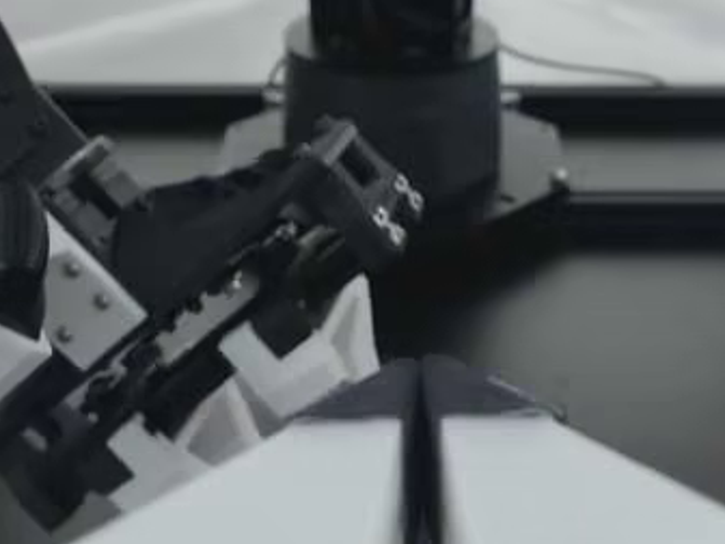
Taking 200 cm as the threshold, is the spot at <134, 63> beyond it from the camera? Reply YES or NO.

NO

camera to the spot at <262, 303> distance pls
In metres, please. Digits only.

0.387

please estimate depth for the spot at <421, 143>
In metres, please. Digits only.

0.732

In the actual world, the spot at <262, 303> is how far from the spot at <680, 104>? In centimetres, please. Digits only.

56.9

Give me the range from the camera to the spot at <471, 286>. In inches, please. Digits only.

28.2

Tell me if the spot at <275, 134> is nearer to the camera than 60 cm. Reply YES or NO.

NO

